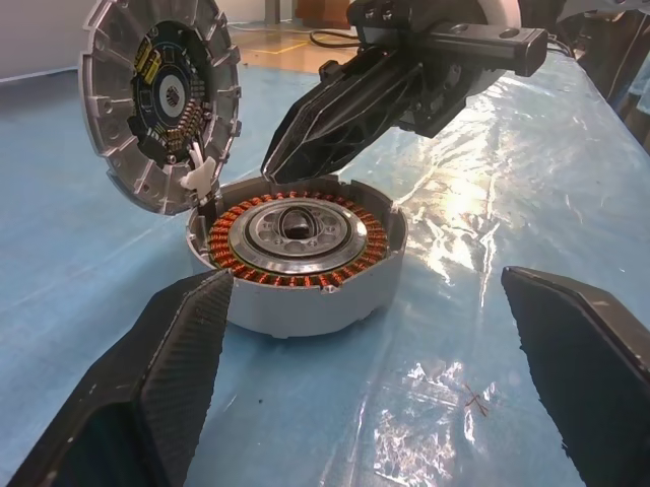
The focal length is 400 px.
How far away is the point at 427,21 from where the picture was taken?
5.89 inches

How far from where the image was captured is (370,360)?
0.17 meters

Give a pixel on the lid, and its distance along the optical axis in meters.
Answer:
[160,98], 0.150 meters

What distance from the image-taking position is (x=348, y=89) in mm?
152

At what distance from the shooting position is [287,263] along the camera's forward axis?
0.517 ft

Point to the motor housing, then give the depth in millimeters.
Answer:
(296, 255), 162 millimeters

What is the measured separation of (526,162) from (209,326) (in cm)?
34.6

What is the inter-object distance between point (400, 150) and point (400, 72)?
0.21m

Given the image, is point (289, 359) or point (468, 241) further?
point (468, 241)

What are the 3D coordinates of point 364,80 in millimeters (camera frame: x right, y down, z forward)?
(14, -65, 155)

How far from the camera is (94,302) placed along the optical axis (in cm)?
18.5

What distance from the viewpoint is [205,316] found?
0.274ft

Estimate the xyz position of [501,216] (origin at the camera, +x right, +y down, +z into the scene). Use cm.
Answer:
(11.7, -2.1, 27.1)

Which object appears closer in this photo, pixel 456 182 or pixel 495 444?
pixel 495 444

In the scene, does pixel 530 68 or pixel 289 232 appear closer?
pixel 530 68

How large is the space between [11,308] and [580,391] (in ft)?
0.72

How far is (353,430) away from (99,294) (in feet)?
0.45

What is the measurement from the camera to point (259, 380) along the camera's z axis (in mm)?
157

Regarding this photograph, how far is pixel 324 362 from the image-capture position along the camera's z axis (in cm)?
16.6
